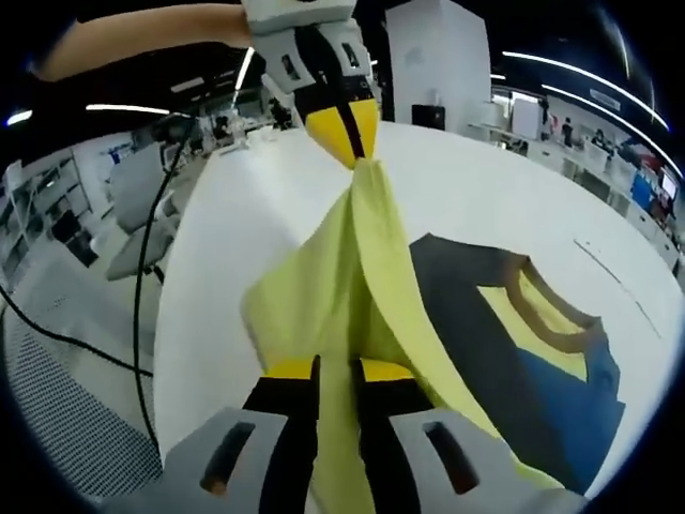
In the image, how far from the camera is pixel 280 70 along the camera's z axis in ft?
0.363

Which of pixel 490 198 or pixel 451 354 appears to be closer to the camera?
pixel 451 354

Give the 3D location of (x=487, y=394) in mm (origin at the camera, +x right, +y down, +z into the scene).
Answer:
(97, 90, 104)

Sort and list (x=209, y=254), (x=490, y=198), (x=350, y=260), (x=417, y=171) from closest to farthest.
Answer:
(x=350, y=260)
(x=209, y=254)
(x=490, y=198)
(x=417, y=171)

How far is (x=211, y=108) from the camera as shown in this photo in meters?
4.239

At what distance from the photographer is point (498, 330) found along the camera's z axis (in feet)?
0.465

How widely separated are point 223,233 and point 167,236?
3.005ft

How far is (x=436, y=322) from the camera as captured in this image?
157mm

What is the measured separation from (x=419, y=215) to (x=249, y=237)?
233mm

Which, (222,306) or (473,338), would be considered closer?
(473,338)

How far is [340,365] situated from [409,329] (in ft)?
0.152

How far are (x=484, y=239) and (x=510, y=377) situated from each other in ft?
0.599

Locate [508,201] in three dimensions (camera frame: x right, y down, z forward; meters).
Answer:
(0.311, -0.101, 0.319)

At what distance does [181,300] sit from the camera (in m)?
0.206

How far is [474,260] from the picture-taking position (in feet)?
0.675

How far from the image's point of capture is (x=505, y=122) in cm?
152.8

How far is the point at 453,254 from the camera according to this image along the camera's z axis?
0.218 m

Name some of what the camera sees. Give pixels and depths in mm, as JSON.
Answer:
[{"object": "yellow panel", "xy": [343, 289], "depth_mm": 133}]
